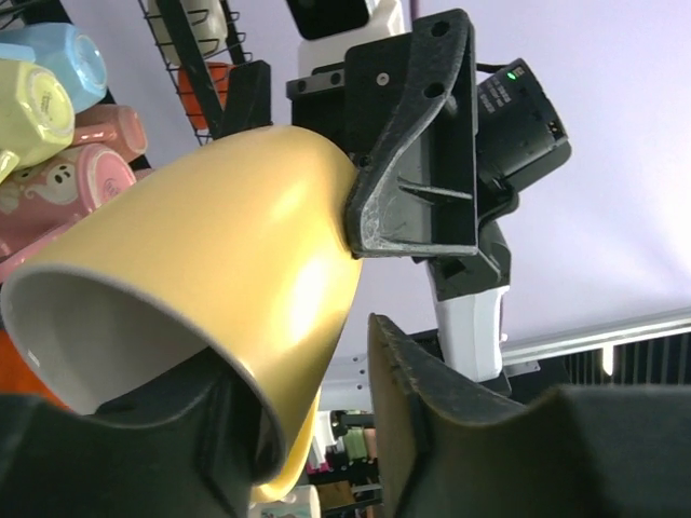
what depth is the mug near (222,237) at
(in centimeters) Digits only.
10.0
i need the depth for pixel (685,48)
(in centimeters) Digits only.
69.4
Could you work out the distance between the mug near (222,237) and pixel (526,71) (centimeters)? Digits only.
22.4
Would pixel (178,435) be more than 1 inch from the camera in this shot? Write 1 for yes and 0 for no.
1
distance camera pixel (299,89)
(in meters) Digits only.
0.240
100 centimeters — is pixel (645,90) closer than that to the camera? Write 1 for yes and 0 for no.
1
